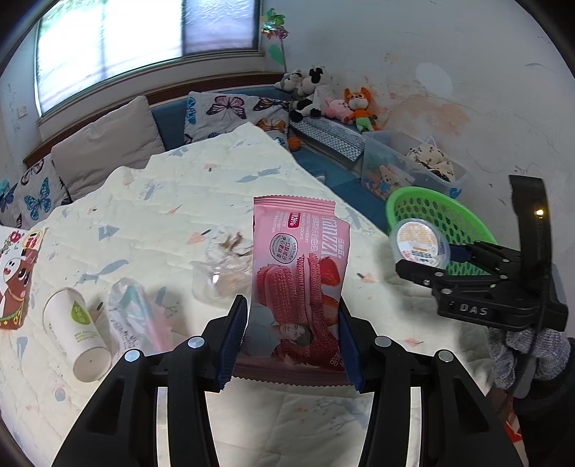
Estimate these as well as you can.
Along the viewing direction, how far away is pixel 375,111? Spell it out.
=> One hundred centimetres
Give me the range from the camera to pixel 201,135. Spell it out.
=> Ninety-nine centimetres
I'd like the distance from the camera to pixel 170,267. Spell it out.
=> Twenty-five centimetres
